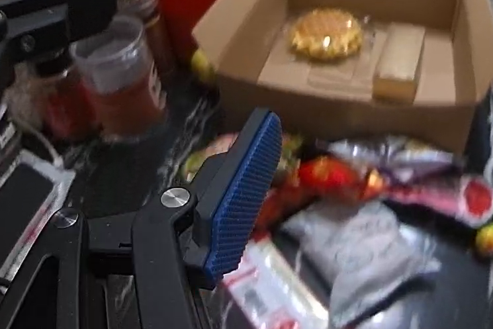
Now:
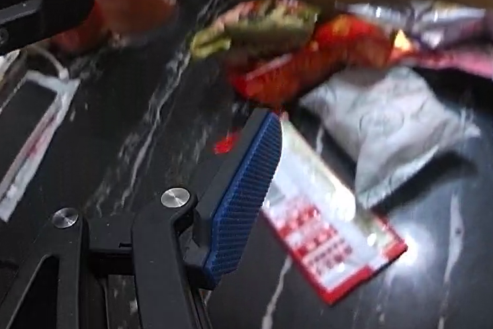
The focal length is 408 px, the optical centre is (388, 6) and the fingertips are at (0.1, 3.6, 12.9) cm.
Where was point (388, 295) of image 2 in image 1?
out of view
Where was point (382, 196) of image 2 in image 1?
[351, 317]
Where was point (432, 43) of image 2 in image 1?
[403, 178]
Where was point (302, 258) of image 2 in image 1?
out of view
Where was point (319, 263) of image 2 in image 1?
out of view
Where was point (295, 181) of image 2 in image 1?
[277, 297]
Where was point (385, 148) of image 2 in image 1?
[356, 280]
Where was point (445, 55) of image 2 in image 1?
[414, 190]
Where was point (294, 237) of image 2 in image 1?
out of view
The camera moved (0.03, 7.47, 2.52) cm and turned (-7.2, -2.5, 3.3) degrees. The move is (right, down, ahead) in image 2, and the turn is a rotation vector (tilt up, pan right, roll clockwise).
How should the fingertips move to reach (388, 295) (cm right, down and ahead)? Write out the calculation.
Match in image 1: out of view, so can't triangulate
Estimated depth ≈ 18.7 cm
Right of the camera ≈ 0.0 cm
Down from the camera ≈ 16.2 cm
From the fingertips = (right, down, depth) − fingertips = (0.0, 16.2, 18.7) − (0.1, 3.6, 12.9) = (-0.1, 12.6, 5.8) cm
Between the fingers? no
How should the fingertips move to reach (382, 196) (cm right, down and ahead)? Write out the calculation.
Match in image 1: (351, 317)
Lens distortion: too large to triangulate
Estimated depth ≈ 21.9 cm
Right of the camera ≈ -0.4 cm
Down from the camera ≈ 11.0 cm
From the fingertips = (right, down, depth) − fingertips = (-0.4, 11.0, 21.9) − (0.1, 3.6, 12.9) = (-0.5, 7.4, 9.0) cm
Between the fingers? no
